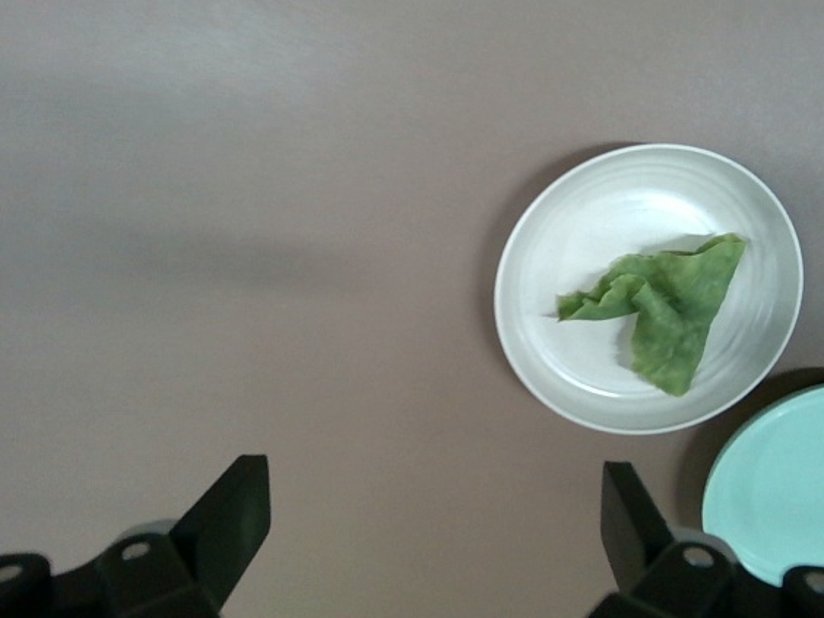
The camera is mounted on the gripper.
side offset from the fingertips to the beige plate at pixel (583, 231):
Right: 83 mm
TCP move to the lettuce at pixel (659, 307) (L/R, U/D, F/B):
Right: 130 mm, up: 23 mm, forward: 201 mm
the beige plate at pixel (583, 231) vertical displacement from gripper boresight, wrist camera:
Up: 71 mm
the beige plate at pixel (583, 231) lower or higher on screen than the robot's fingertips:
Higher
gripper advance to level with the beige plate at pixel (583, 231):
217 mm
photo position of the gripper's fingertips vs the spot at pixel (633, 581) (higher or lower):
Higher
